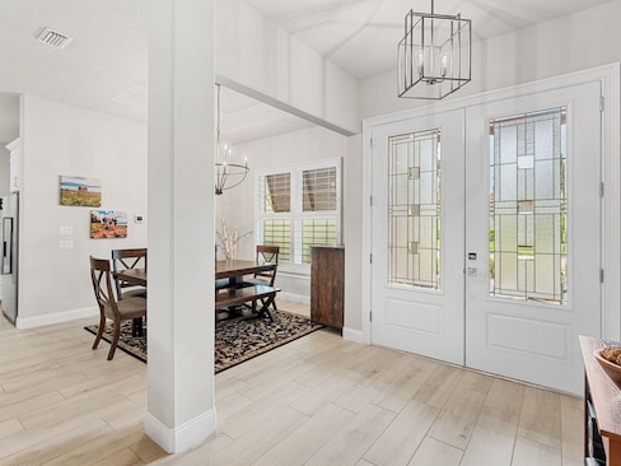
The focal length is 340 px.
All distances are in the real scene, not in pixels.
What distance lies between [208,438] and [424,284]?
7.74 feet

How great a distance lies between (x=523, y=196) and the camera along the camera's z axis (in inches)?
117

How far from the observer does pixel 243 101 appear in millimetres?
4800

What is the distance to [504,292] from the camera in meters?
3.08

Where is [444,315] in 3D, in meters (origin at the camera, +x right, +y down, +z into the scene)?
(1.24, 0.77, 3.34)

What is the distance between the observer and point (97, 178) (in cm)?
460

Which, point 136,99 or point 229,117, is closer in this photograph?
point 136,99

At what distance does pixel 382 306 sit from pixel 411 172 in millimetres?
1425

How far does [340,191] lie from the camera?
5341 millimetres

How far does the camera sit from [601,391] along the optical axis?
118 centimetres

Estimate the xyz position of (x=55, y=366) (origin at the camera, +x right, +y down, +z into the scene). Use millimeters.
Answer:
(-2326, 1206, 2921)

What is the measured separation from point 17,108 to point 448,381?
247 inches

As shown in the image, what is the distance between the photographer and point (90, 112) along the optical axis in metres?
4.50

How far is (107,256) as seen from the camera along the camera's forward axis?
4813mm

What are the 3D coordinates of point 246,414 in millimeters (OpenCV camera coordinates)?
(-453, 1244, 2337)

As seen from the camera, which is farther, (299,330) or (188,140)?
(299,330)

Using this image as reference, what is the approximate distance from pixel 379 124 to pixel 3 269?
5.27 metres

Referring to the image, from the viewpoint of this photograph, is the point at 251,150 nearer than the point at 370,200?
No

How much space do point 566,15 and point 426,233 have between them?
202 centimetres

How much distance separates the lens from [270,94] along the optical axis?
8.89 feet

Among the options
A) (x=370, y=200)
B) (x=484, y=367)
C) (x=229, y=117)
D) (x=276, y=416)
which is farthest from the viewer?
(x=229, y=117)

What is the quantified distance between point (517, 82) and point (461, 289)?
185cm

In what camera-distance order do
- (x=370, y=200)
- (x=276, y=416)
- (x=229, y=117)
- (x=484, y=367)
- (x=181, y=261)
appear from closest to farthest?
(x=181, y=261) < (x=276, y=416) < (x=484, y=367) < (x=370, y=200) < (x=229, y=117)
